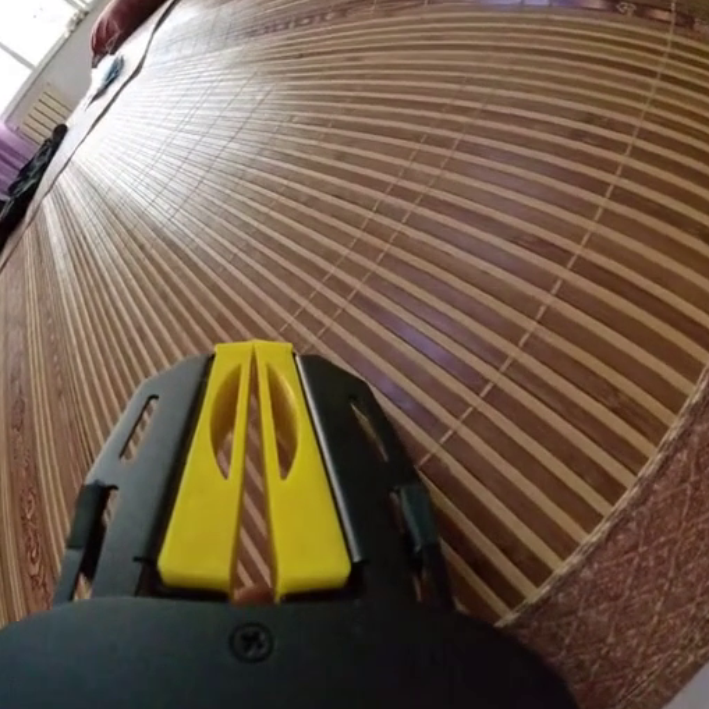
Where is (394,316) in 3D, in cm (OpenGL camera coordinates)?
(1.8, 1.6, -17.1)

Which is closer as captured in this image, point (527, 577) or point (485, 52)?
point (527, 577)

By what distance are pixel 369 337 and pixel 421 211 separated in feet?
0.215

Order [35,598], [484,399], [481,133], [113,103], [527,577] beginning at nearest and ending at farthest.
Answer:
1. [527,577]
2. [484,399]
3. [481,133]
4. [35,598]
5. [113,103]

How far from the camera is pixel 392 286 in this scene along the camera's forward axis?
17.7cm

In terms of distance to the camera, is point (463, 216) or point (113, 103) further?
point (113, 103)

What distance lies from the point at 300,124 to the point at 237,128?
9.0 cm

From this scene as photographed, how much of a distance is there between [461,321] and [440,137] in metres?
0.103

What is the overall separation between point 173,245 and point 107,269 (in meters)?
0.131

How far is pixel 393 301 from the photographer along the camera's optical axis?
174 mm

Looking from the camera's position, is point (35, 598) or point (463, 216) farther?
point (35, 598)

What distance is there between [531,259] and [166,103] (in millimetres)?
566

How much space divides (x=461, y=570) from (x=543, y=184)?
0.494 ft

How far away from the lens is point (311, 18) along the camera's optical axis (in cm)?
32.1

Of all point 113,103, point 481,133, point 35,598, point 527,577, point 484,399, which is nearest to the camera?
point 527,577

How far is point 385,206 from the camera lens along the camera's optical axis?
19.3 centimetres

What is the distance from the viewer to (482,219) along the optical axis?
0.538 ft

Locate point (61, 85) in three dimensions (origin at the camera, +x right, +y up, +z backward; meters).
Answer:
(-2.775, 2.800, -2.661)

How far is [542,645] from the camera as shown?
103 millimetres

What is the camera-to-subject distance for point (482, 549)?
4.86 inches

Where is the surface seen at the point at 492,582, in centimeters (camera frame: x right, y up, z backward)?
(4.9, -7.4, -11.8)

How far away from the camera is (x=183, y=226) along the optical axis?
29.8cm

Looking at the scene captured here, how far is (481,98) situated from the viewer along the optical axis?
18.2 cm
